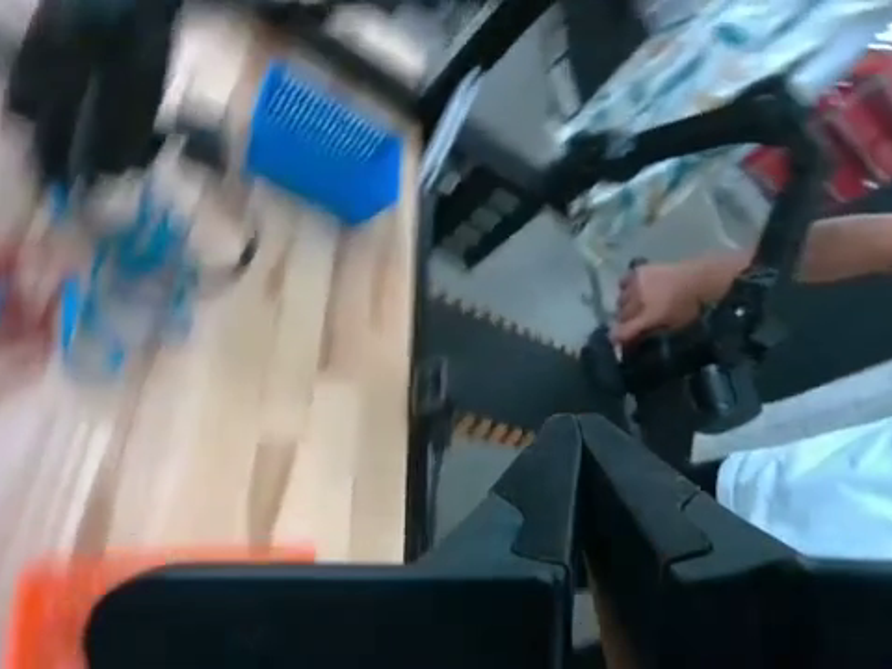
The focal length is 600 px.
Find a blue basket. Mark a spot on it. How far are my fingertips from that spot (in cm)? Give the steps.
Where the fingertips would meet: pixel (581, 444), depth ≈ 11.0 cm
Blue basket: pixel (322, 151), depth ≈ 62.6 cm
Forward = object depth - fingertip depth = 62.6 - 11.0 = 51.6 cm
Right of the fingertips ≈ -22.3 cm
Down from the fingertips ≈ -21.5 cm
Total distance = √(forward² + right² + down²) = √(51.6² + (-22.3)² + (-21.5)²) = 60.2 cm
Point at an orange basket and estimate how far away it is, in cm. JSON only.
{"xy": [65, 586], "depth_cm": 34.0}
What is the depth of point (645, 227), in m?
2.850
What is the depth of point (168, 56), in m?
0.331
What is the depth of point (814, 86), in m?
2.306
